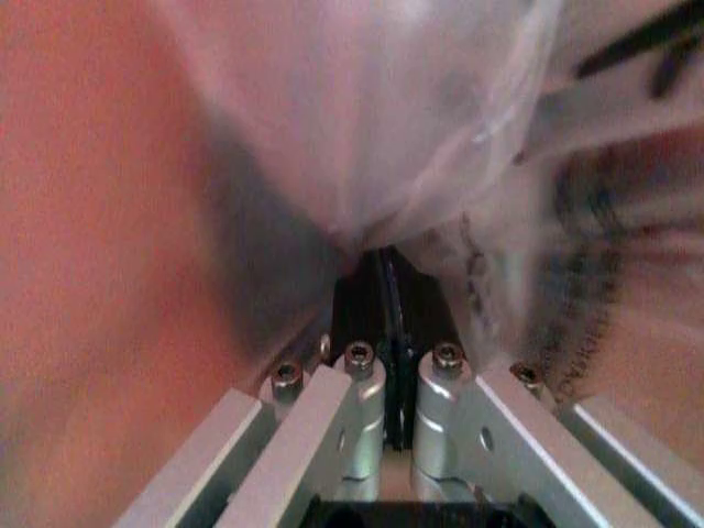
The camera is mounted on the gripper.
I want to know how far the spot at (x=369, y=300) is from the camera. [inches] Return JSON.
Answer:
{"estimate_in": 4.6}
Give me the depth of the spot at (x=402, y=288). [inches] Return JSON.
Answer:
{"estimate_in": 4.7}
